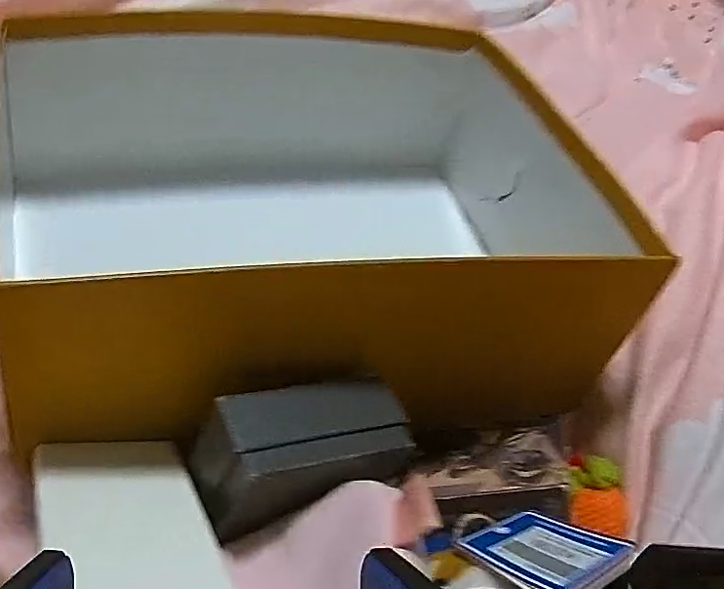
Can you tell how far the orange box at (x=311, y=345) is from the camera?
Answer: Around 27.1 centimeters
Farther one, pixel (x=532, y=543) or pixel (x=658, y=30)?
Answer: Pixel (x=658, y=30)
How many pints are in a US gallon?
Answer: 8 pints
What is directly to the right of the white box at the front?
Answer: A dark grey box
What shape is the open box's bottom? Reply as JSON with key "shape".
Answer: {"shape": "rectangle"}
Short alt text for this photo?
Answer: Open empty box and small items on pink bedding
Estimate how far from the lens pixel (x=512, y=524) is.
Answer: Around 26.1 centimeters
